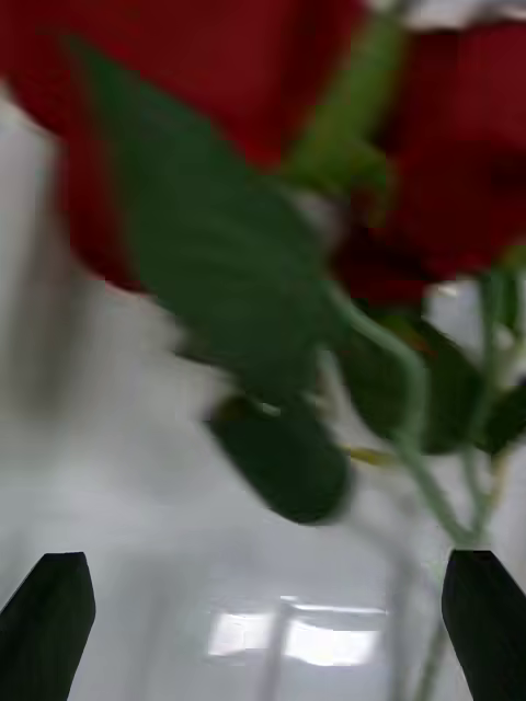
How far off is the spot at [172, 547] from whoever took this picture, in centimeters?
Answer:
15.3 centimeters
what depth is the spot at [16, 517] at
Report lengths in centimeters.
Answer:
14.0 centimeters
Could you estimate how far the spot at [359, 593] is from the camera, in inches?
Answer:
6.6 inches
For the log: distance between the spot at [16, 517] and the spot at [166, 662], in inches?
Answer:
3.0 inches
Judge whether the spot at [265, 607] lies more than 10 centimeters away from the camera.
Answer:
yes
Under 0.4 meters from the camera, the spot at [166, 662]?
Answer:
yes
